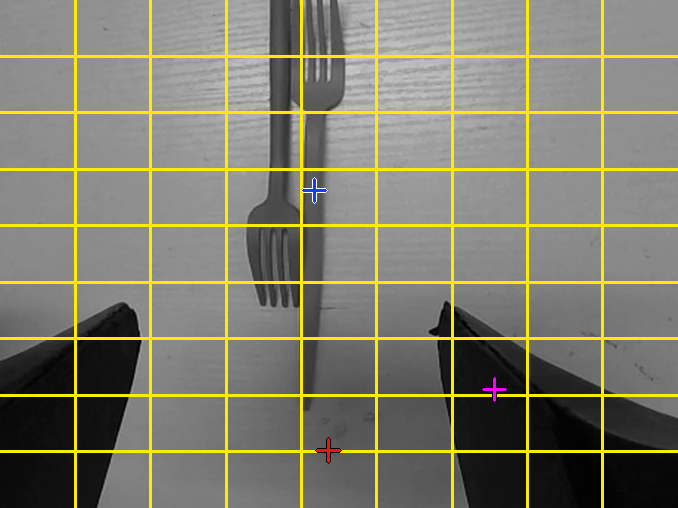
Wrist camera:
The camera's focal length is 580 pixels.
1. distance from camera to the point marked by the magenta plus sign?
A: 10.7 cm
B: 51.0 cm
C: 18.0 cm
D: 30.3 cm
A: 10.7 cm
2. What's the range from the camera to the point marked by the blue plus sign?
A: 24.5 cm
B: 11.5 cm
A: 24.5 cm
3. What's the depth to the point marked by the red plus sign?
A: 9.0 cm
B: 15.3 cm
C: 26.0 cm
C: 26.0 cm
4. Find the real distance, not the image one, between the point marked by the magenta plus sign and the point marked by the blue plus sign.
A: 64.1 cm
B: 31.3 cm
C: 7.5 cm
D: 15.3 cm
D: 15.3 cm
